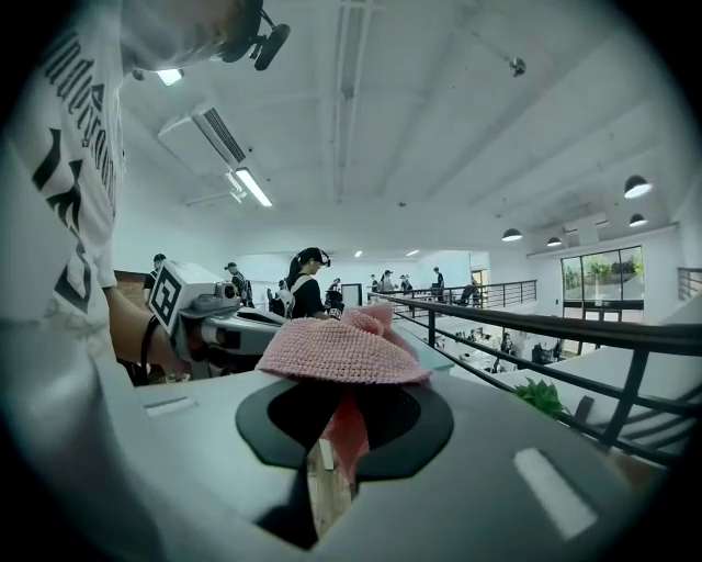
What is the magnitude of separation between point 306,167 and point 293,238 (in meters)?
1.948

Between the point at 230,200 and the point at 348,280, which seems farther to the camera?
the point at 348,280

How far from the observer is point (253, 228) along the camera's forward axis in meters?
4.112

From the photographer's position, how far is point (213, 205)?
3062mm

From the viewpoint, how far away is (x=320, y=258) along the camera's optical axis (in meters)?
1.425

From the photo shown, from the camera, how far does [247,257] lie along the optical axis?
4.460 m

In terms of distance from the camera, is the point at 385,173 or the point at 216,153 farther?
the point at 385,173

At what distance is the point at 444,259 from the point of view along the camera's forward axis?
5615mm

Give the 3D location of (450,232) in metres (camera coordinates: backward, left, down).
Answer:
(-4.628, -3.041, -1.379)

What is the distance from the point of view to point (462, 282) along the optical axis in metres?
5.530

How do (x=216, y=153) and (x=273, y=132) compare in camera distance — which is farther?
(x=273, y=132)

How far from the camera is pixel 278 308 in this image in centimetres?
118.1

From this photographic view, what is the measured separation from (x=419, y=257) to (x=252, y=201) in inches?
211.97

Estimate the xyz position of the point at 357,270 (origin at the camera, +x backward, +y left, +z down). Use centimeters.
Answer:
(-546.0, -16.2, -20.1)

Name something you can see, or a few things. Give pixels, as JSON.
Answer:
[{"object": "knitted cloth", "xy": [342, 349]}]

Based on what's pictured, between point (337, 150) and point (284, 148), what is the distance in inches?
35.28

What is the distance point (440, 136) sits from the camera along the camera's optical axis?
2.167 m

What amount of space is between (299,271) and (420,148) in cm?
312.4
